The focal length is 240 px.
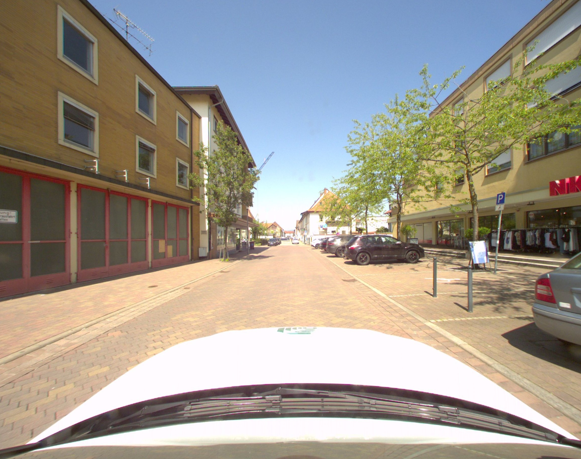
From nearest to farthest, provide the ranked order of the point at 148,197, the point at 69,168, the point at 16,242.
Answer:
the point at 16,242 → the point at 69,168 → the point at 148,197

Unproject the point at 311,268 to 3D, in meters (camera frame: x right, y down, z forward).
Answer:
(1.07, 1.91, 12.05)

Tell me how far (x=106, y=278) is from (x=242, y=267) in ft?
19.7

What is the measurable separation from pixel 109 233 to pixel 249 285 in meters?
6.51

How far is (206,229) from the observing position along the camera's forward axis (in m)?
17.6

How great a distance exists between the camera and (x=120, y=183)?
32.1 feet

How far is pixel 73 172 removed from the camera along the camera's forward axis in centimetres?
793

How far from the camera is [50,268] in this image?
781 cm

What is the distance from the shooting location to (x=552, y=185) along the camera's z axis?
10109mm

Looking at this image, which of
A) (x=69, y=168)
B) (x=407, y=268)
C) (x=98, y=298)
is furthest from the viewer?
(x=407, y=268)

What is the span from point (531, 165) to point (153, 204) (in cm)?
2044

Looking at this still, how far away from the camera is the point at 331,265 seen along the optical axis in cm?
1375

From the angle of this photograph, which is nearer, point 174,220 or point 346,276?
point 346,276

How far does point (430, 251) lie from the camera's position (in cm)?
1756

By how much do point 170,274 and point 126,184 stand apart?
4054 millimetres

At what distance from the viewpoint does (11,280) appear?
6746 mm

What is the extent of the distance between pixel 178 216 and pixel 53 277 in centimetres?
736

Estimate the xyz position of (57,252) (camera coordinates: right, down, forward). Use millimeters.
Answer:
(-7555, 736, 8041)

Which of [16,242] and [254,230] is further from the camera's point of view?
[254,230]

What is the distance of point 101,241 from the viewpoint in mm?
9574

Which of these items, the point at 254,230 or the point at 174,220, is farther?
the point at 254,230

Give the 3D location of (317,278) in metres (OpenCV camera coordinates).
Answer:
(1.04, 1.84, 9.19)

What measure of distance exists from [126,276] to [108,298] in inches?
157
